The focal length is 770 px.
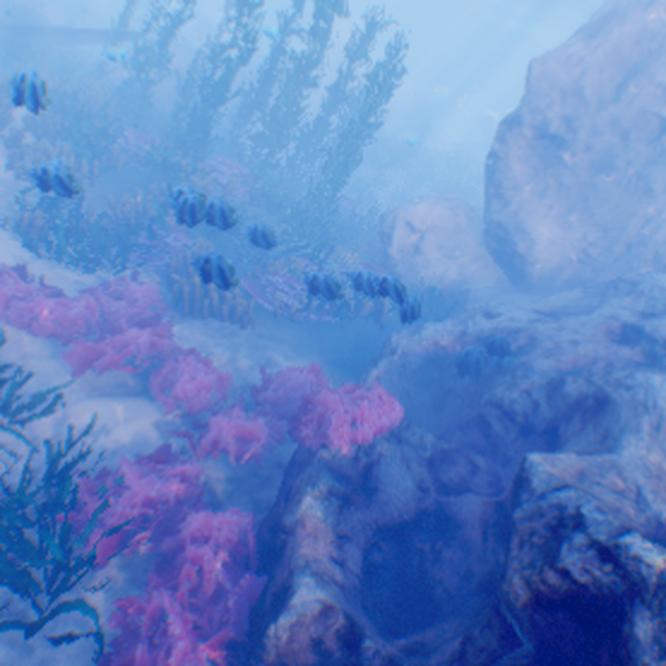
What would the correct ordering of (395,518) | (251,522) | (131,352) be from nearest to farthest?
(395,518), (251,522), (131,352)

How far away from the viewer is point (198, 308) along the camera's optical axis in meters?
14.6

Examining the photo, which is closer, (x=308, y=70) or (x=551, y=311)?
(x=551, y=311)

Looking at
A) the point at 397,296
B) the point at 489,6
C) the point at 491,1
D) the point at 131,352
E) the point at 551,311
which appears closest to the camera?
the point at 397,296

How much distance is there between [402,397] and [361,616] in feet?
18.4

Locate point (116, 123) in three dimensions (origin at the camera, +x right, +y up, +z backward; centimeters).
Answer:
(-579, 574, -2052)

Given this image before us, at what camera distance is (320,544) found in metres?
8.30

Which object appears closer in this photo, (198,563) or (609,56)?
(198,563)

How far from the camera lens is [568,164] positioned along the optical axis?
1798cm

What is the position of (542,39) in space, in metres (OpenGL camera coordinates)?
(21.68, 30.49, -74.98)

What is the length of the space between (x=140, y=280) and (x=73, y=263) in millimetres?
1527

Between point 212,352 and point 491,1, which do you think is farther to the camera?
point 491,1

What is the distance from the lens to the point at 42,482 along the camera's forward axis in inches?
374

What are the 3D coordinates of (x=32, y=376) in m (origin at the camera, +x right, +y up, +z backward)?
(-4.14, -0.51, -11.12)

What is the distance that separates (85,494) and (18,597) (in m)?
1.23

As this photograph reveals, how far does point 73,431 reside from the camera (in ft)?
34.0

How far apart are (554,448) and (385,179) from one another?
23.5 m

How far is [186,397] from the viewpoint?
11174 millimetres

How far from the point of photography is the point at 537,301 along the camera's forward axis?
1470cm

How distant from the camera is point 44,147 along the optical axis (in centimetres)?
1707

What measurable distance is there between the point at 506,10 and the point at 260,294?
195 feet

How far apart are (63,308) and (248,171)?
7.70 meters

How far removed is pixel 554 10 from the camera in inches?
1968
